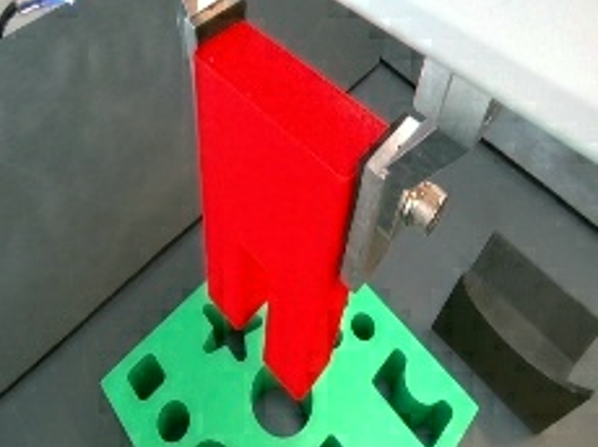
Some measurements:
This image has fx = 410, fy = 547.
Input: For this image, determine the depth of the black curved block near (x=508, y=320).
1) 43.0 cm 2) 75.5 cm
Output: 1
